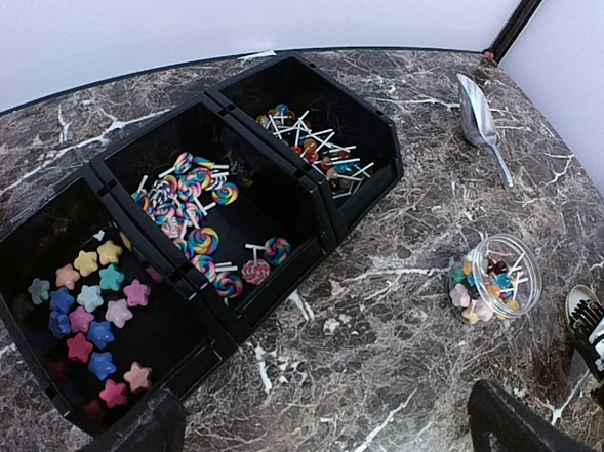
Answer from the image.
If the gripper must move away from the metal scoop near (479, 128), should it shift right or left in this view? left
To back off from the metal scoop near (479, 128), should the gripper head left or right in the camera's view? left
